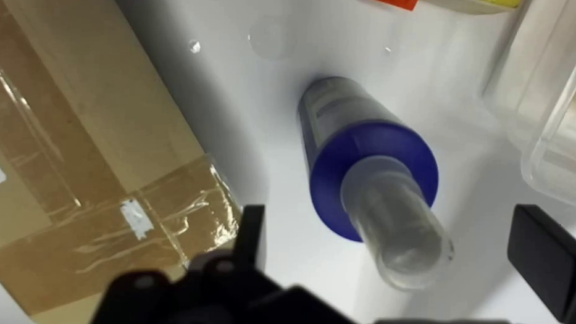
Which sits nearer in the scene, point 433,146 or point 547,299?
point 547,299

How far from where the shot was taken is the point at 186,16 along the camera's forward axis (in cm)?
28.1

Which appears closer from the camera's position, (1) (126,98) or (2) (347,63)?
(1) (126,98)

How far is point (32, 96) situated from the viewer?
0.766ft

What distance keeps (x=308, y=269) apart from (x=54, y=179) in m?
0.185

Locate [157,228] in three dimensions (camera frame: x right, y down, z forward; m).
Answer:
(-0.074, 0.038, 0.260)

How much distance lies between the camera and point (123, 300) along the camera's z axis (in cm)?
10.2

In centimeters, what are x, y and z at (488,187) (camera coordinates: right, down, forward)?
(14.6, 1.9, 32.6)

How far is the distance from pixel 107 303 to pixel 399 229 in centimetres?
7.2

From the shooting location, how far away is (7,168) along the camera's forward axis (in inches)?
9.74

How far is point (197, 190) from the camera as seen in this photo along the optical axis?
0.256m

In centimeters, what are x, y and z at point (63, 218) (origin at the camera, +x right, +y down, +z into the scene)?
(-12.6, 3.2, 25.7)

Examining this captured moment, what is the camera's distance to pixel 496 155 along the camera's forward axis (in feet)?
1.049

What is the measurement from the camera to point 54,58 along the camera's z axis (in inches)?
8.99

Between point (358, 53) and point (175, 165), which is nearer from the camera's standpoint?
point (175, 165)

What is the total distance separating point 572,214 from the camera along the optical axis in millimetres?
202

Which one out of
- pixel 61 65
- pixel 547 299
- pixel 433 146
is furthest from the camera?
pixel 433 146

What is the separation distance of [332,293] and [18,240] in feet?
0.707

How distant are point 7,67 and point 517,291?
0.918 feet

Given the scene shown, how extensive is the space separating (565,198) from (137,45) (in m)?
0.216

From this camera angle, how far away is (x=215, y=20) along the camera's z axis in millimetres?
283

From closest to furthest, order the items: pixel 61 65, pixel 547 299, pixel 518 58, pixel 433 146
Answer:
pixel 547 299
pixel 61 65
pixel 518 58
pixel 433 146

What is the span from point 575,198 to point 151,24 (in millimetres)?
249
